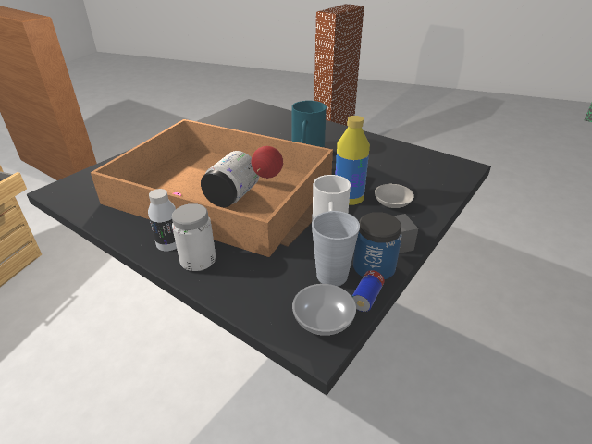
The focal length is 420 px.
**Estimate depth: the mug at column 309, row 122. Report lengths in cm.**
99.8

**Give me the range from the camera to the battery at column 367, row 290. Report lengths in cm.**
63.3

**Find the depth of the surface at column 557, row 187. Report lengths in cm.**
224.1

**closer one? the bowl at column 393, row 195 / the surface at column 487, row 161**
bowl at column 393, row 195

